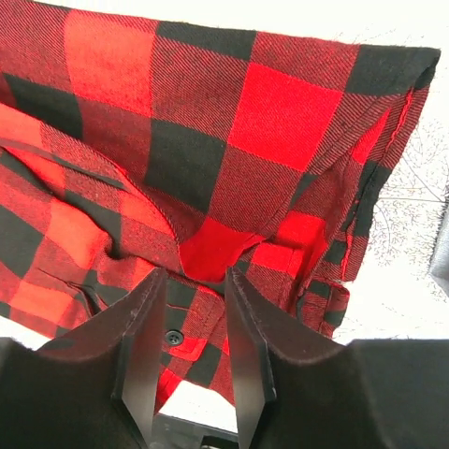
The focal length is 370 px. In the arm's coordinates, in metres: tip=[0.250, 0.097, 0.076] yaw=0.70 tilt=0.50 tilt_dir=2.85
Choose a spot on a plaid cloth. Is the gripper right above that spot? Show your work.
Plaid cloth: at (84, 150)
Going straight down, the gripper lands at: (221, 228)
Gap right in the picture ≈ -0.064 m
Gap up in the picture ≈ 0.040 m
Picture right, in the arm's axes = (cos(yaw), sin(yaw)) = (cos(0.70), sin(0.70)) = (0.765, 0.644)
Picture up, in the arm's axes = (-sin(yaw), cos(yaw)) = (-0.644, 0.765)
Move = gap right · picture right + gap up · picture up = -0.064 · (0.765, 0.644) + 0.040 · (-0.644, 0.765) = (-0.075, -0.011) m
Target = tip + move = (0.250, 0.097) + (-0.075, -0.011) = (0.175, 0.086) m
Distance to move = √((-0.075)² + (-0.011)²) = 0.076 m
Lined up (within 0.02 m)? 0.076 ≥ 0.02, so no
